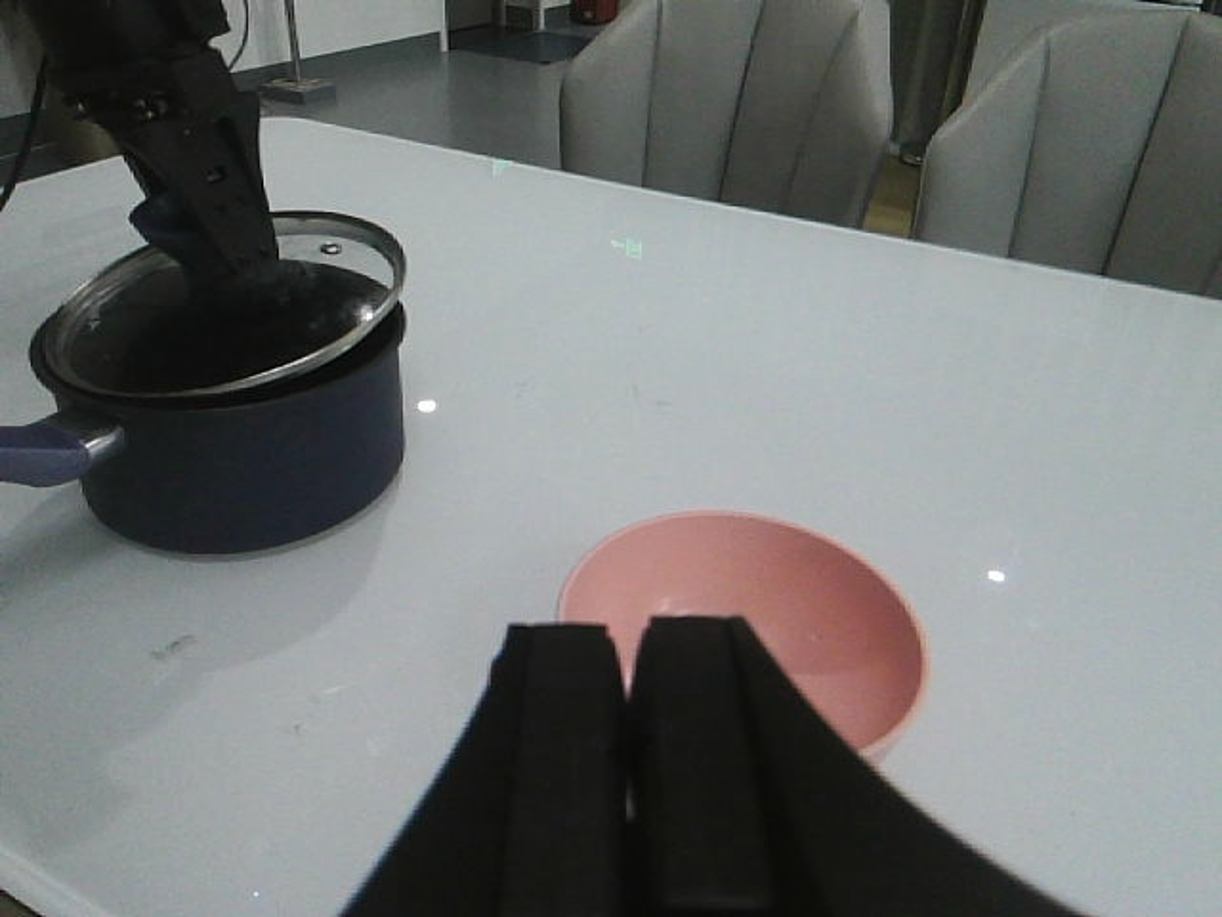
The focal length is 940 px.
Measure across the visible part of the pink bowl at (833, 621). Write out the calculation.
True span ≈ 13.1 cm
Opposite edges: (581, 563), (925, 670)
Apparent span = √((925 − 581)² + (670 − 563)²) = 360 px
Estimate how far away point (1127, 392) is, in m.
0.641
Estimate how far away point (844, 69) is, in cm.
126.1
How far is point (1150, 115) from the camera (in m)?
1.160
